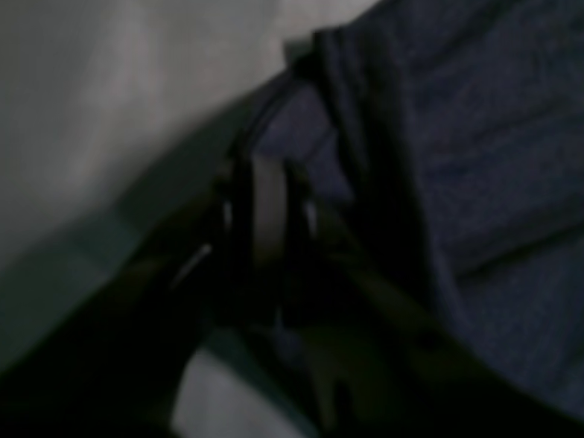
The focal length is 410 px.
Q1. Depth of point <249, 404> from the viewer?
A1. 173mm, roughly.

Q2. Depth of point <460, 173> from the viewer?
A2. 220mm, roughly.

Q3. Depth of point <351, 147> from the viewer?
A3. 175mm, roughly.

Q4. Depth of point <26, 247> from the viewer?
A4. 122mm, roughly.

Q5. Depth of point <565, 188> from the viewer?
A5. 275mm, roughly.

